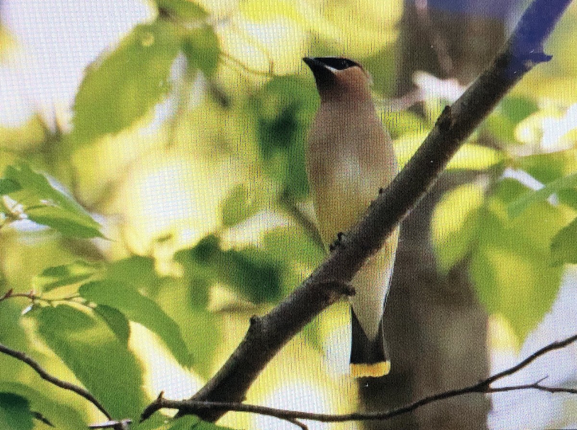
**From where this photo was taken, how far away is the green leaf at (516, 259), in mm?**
428 mm, roughly.

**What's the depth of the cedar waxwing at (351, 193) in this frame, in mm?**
That's 458 mm.

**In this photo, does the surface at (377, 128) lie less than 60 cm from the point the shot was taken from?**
yes

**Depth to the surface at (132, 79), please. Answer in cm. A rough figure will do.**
I'd say 44 cm.

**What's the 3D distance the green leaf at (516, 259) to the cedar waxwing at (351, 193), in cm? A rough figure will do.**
It comes to 9 cm.

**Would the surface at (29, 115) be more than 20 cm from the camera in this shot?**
yes

